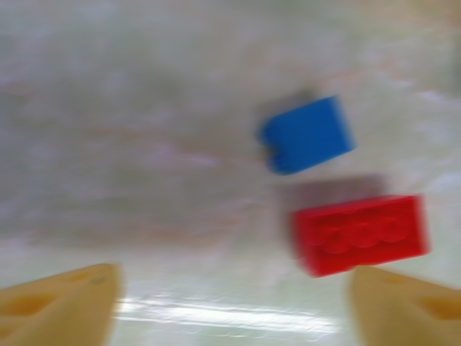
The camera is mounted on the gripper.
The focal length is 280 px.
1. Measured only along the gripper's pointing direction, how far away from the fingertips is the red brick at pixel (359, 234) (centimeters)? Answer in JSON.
{"value_cm": 4.5}
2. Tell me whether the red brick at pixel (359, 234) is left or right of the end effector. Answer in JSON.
{"value": "right"}
